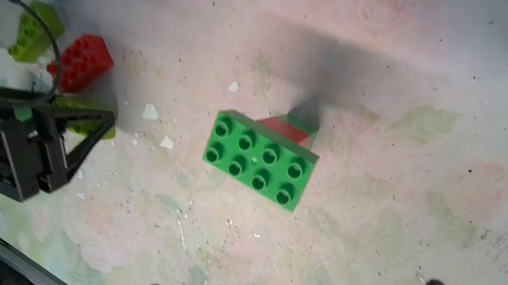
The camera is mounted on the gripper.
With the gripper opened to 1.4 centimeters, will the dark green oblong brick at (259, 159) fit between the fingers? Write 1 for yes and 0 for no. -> 0
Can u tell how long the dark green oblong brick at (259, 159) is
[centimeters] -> 6.2
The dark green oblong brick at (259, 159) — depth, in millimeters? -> 162
